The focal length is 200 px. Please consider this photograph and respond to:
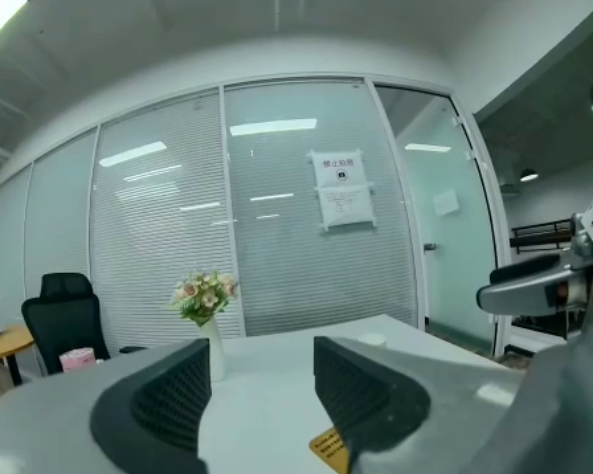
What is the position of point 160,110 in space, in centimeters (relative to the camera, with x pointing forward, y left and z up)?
(109.3, 94.4, 93.6)

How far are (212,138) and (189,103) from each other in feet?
1.25

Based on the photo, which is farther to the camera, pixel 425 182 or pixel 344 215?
pixel 425 182

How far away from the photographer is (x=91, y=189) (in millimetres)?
966

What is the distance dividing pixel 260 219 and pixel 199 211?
360mm

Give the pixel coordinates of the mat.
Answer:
(328, 449)

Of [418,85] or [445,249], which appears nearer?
[418,85]

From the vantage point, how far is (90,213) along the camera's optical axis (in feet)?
3.11

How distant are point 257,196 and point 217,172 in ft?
0.94

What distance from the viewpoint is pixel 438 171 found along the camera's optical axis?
1.83 meters

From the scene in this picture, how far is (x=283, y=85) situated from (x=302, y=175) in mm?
721

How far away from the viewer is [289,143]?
1162mm

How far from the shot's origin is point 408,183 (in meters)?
1.23

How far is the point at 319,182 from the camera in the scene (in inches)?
45.30

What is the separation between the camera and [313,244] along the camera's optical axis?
111.6cm

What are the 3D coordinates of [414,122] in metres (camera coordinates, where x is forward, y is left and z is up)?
(1.844, -1.281, 1.193)

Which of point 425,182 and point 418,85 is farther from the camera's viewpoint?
point 425,182

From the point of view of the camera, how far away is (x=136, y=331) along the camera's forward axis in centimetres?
91.9
